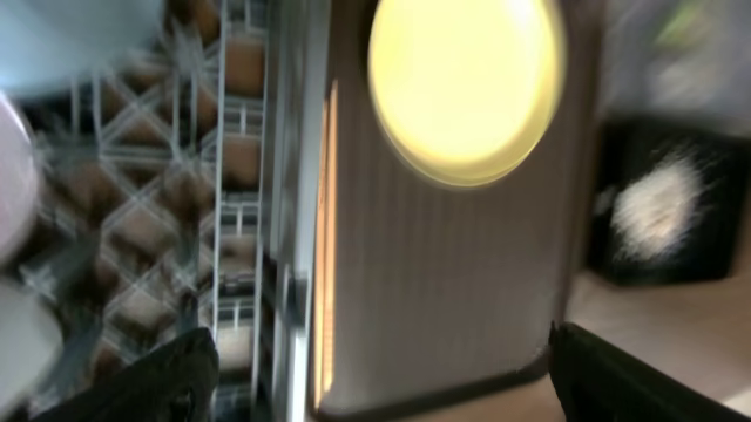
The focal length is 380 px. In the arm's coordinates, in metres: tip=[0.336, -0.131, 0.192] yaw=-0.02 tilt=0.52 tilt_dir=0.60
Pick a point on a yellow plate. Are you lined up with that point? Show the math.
Yellow plate: at (465, 56)
Spot straight below the gripper: (274, 233)
Offset right in the image ≈ 0.172 m
Offset up in the image ≈ 0.125 m
Image right, in the arm's axes = (cos(yaw), sin(yaw)) = (cos(-0.02), sin(-0.02)) = (1.000, -0.020)
Image up, in the arm's axes = (-sin(yaw), cos(yaw)) = (0.020, 1.000)
Move = offset right × image right + offset up × image up = 0.172 × (1.000, -0.020) + 0.125 × (0.020, 1.000) = (0.174, 0.122) m
Goal = tip + move = (0.336, -0.131) + (0.174, 0.122) = (0.510, -0.009) m
Distance to move = √(0.174² + 0.122²) = 0.213 m
Lined up (within 0.02 m)? 0.213 ≥ 0.02, so no
